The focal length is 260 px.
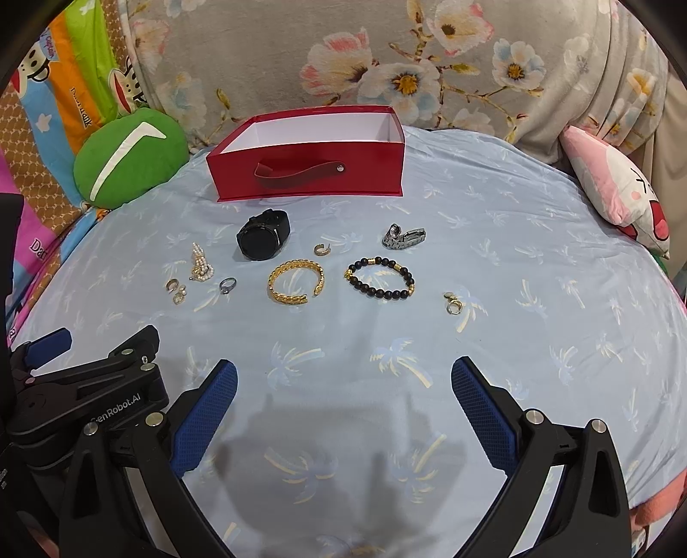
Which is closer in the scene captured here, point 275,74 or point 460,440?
point 460,440

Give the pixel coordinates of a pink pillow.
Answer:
(618, 189)

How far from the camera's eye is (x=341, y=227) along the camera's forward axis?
1.130 ft

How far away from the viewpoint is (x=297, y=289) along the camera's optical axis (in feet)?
0.882

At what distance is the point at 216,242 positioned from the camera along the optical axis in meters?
0.335

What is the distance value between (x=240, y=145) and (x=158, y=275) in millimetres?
336

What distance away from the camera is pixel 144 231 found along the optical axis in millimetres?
382

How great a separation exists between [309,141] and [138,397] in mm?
623

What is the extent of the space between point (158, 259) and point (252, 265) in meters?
0.166

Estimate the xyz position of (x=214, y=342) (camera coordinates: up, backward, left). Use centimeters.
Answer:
(-5.1, -22.6, 12.3)

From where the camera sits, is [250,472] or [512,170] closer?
[250,472]

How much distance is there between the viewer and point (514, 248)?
1.022 feet

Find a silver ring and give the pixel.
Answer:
(228, 284)

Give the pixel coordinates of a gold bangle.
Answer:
(296, 281)

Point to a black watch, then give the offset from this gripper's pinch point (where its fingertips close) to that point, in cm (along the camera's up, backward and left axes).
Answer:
(262, 241), offset (9.0, -16.0, 9.5)

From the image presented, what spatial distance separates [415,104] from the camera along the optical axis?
21.89 inches

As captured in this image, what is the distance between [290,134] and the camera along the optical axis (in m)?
0.545

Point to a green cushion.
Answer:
[129, 157]

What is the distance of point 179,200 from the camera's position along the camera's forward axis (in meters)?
0.440

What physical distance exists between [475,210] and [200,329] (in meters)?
0.416

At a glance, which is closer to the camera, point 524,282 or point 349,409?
point 349,409

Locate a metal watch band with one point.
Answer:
(404, 236)

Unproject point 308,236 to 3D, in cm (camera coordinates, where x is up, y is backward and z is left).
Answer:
(6.6, -33.2, 4.6)
